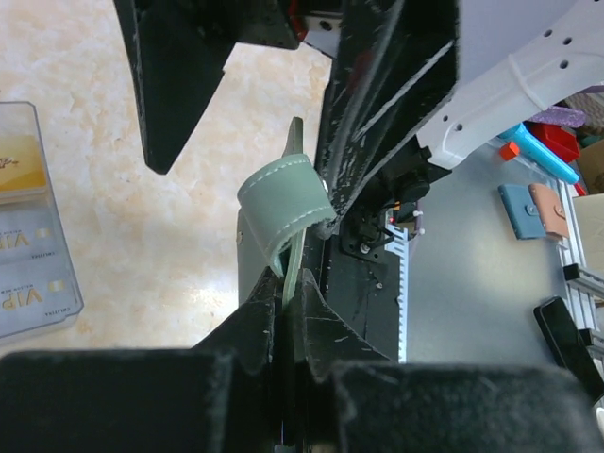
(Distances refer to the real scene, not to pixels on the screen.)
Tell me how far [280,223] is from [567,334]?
0.760 metres

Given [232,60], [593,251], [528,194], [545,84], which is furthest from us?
[593,251]

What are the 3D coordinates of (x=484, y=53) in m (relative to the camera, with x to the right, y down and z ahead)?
(0.319, -0.304, 0.722)

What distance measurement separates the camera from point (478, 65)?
745mm

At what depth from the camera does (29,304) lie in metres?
0.320

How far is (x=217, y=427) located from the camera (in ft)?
0.109

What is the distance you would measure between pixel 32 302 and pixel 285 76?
46.0 cm

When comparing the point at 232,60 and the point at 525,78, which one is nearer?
the point at 525,78

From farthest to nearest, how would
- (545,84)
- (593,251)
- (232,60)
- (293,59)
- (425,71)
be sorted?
1. (593,251)
2. (293,59)
3. (232,60)
4. (545,84)
5. (425,71)

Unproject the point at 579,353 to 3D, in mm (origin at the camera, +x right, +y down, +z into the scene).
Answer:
(462, 211, 690)

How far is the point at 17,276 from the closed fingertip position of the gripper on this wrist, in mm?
287

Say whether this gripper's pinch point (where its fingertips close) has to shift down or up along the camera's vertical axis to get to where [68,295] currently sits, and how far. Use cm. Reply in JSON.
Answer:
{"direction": "down", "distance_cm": 3.9}

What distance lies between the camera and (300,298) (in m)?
0.108

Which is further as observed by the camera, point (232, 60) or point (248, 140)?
point (232, 60)

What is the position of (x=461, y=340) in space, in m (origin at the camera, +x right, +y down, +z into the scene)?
(0.226, 0.162, 0.589)

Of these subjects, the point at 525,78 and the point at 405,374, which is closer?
the point at 405,374

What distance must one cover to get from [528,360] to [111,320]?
60.8 cm

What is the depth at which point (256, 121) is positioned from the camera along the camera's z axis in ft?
1.832

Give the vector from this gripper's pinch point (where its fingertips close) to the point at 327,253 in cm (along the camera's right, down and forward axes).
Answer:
(3.9, 1.6, 38.5)

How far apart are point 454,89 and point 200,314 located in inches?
13.56

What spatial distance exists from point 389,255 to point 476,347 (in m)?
0.188

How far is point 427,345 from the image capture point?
0.554 m

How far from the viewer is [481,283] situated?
657mm

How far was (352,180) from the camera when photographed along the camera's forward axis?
0.483ft

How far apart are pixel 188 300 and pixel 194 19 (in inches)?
12.01

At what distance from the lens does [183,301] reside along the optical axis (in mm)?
418

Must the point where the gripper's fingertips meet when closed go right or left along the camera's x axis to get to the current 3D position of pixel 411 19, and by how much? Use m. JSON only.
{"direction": "right", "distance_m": 0.042}
